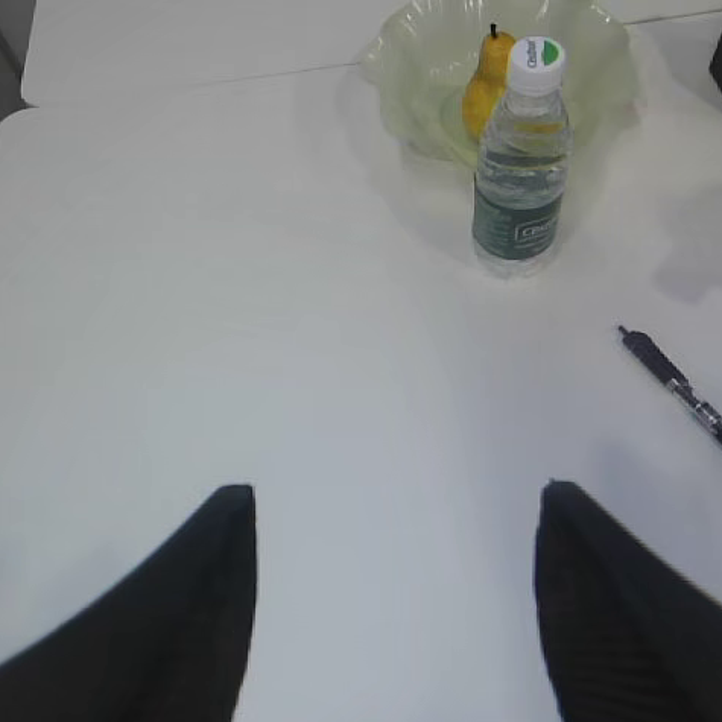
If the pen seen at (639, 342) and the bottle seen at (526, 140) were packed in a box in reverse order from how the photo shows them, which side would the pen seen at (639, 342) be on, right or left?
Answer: Left
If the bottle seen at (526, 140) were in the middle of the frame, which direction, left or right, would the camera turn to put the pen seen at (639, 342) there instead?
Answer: Right
